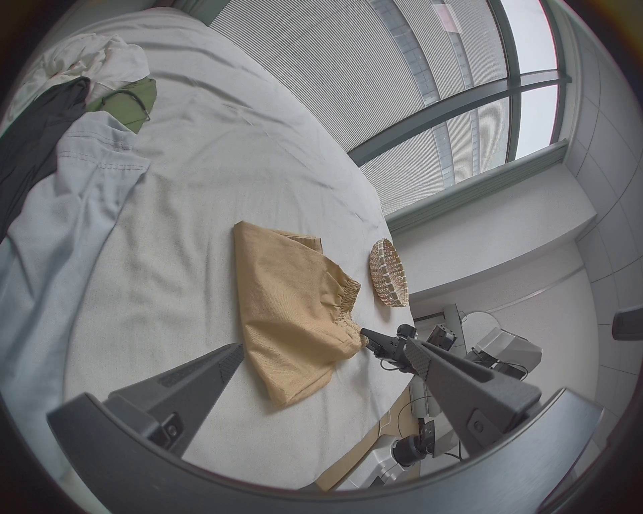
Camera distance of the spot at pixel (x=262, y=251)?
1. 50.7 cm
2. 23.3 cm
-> 2
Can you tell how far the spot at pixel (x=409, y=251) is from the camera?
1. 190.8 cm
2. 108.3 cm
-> 1
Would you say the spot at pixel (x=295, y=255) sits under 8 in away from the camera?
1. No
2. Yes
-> 1
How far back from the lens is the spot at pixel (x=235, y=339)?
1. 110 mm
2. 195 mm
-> 2
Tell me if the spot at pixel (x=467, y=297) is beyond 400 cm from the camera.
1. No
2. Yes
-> 1
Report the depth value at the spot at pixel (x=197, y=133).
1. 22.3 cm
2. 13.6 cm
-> 1
